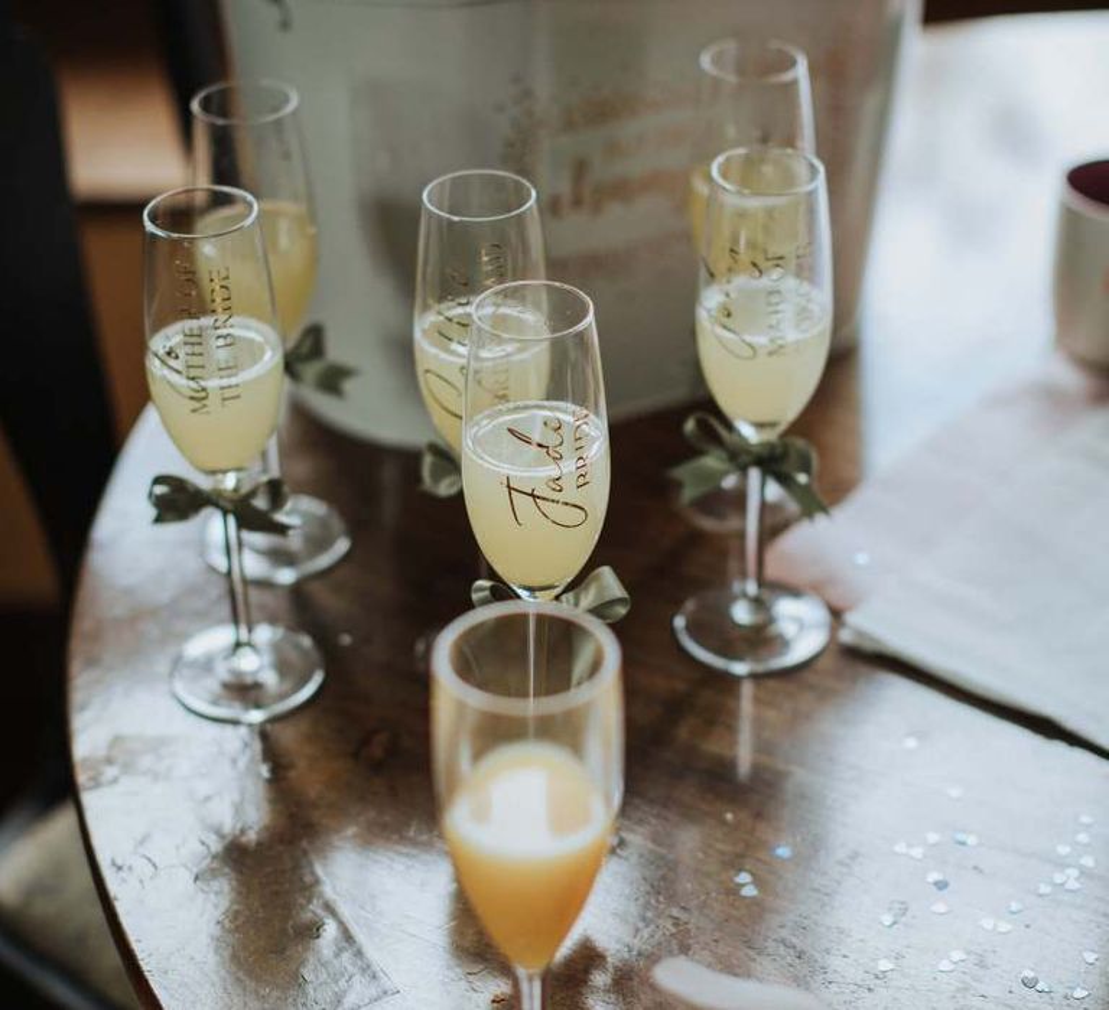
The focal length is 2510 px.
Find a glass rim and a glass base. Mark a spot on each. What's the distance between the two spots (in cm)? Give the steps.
Glass rim: at (520, 703), depth ≈ 71.7 cm
Glass base: at (753, 629), depth ≈ 97.9 cm
Difference in the image plane ≈ 8.8 cm
Depth difference = 97.9 - 71.7 = 26.2 cm
Total distance = √(difference in the image plane² + depth difference²) = √(8.8² + 26.2²) = 27.6 cm
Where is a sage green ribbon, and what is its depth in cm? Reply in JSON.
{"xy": [744, 458], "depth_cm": 96.8}
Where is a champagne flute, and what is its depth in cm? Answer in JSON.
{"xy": [221, 424], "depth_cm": 91.9}
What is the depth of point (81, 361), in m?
1.199
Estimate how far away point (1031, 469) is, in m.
1.059
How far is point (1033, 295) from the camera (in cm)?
118.5
